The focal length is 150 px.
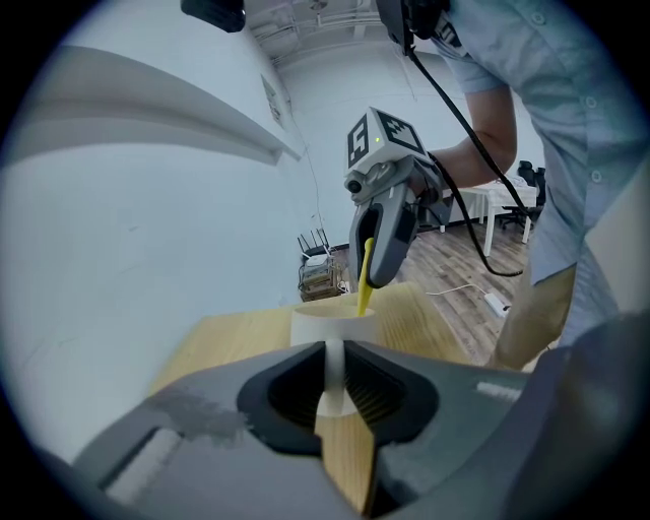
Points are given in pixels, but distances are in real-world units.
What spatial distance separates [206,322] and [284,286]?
676 millimetres

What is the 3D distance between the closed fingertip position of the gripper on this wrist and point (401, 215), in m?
0.113

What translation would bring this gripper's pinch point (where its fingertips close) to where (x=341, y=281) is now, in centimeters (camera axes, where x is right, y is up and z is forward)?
(12.5, -12.3, 132.4)

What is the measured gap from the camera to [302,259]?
4.958 ft

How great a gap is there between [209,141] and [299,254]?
1106 mm

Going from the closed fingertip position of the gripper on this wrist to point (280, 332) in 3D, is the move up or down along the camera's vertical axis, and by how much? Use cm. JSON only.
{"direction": "down", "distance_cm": 7.7}

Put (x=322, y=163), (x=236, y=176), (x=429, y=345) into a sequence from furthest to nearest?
(x=322, y=163) > (x=236, y=176) > (x=429, y=345)

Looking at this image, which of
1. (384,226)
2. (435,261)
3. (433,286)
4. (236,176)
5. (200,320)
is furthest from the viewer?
(435,261)

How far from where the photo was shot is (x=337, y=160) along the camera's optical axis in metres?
1.798

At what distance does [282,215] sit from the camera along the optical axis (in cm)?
124.3

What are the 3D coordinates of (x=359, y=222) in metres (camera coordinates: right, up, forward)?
(0.038, 0.049, 0.181)

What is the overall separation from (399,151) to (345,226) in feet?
7.027

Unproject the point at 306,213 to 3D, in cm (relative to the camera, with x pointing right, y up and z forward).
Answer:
(-26.0, 60.1, 180.5)

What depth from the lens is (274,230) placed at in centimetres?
105.1

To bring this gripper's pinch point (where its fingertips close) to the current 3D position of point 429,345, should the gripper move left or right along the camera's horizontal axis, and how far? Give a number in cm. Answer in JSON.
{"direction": "right", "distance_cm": 12.3}

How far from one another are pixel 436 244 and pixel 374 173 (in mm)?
2201

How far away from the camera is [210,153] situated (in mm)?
503

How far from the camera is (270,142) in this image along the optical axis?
3.225 feet

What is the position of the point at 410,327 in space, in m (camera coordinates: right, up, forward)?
(0.121, -0.094, 0.198)

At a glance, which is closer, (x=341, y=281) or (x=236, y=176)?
(x=236, y=176)

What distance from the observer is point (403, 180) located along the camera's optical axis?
0.122m

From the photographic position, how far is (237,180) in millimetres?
692

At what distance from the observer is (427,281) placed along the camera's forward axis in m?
1.288

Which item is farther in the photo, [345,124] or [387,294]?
[345,124]

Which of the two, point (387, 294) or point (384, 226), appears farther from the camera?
point (387, 294)

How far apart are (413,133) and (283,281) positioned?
1032mm

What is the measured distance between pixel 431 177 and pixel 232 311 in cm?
68.9
